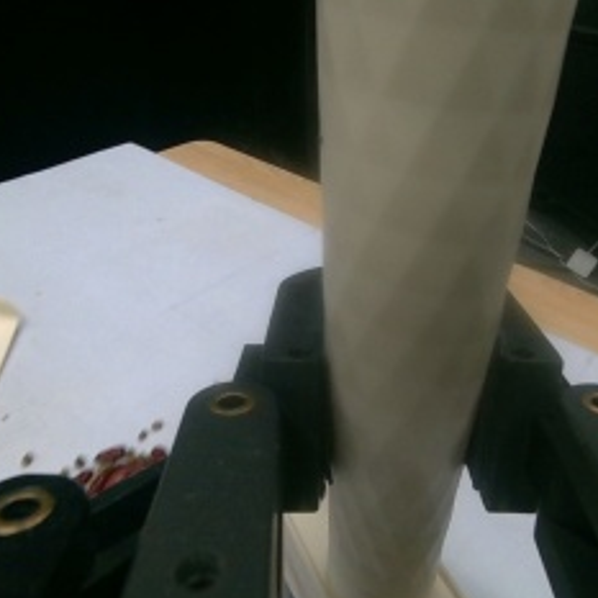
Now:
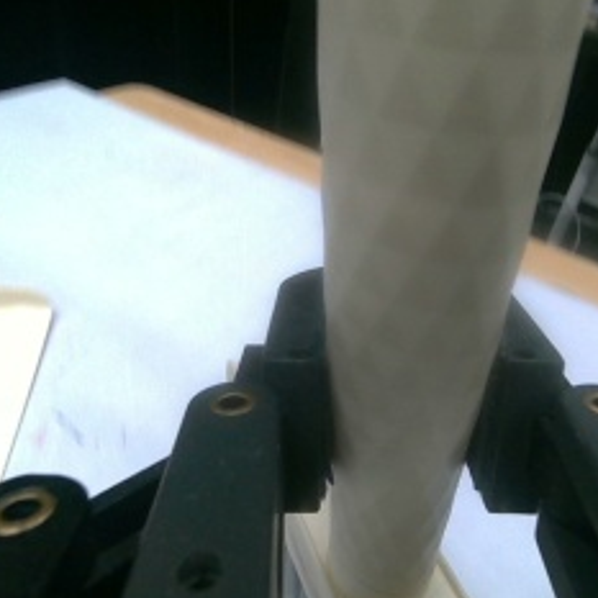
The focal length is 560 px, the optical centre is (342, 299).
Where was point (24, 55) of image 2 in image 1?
[113, 102]
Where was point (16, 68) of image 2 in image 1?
[106, 115]
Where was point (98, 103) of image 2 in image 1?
[156, 159]
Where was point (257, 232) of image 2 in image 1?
hidden
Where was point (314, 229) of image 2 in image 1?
hidden
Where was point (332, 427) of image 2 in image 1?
on the gripper
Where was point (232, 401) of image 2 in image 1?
on the gripper
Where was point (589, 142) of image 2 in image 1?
out of view
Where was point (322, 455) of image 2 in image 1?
on the gripper
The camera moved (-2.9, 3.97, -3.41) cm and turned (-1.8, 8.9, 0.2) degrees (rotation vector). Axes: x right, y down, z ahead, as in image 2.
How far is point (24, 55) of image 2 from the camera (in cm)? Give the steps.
Match in image 1: (113, 102)
Lens distortion: small
Corrected for the turn = (113, 102) rotated by (1.8, -8.9, -0.2) degrees = (-1, 66)
Shift in x = -1 − 24 = -25 px
Pixels from centre = -1 − 342 = -343 px
Depth = (focal length × move right − pixels from centre × move ahead) / shift = (560 × (-2.9) − (-343) × (-3.41)) / (-25) = (-1624 − 1169.63) / (-25) = -2793.63 / (-25) = 111.7 cm
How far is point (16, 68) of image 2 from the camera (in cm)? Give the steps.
Match in image 1: (106, 115)
Lens distortion: small
Corrected for the turn = (106, 115) rotated by (1.8, -8.9, -0.2) degrees = (-9, 80)
Shift in x = -9 − 16 = -25 px
Pixels from centre = -9 − 342 = -351 px
Depth = (focal length × move right − pixels from centre × move ahead) / shift = (560 × (-2.9) − (-351) × (-3.41)) / (-25) = (-1624 − 1196.91) / (-25) = -2820.91 / (-25) = 112.8 cm
